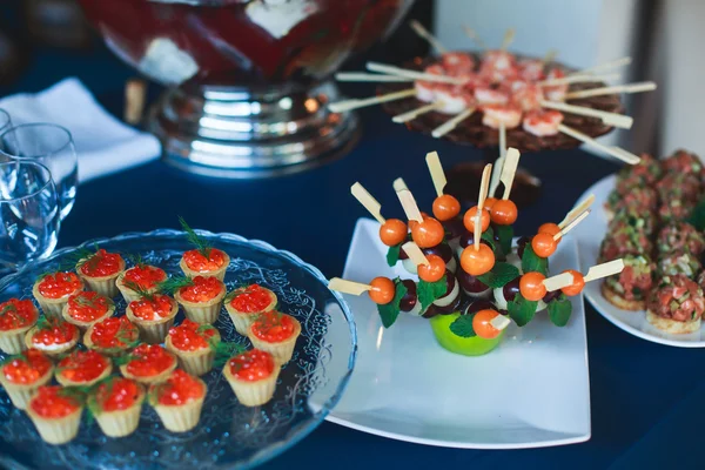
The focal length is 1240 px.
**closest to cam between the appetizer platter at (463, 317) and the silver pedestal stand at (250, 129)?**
appetizer platter

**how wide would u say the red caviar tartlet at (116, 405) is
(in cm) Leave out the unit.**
4.2

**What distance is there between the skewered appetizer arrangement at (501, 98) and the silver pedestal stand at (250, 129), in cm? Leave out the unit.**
28.5

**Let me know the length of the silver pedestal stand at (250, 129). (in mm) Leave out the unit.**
236

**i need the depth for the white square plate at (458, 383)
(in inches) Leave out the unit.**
42.3

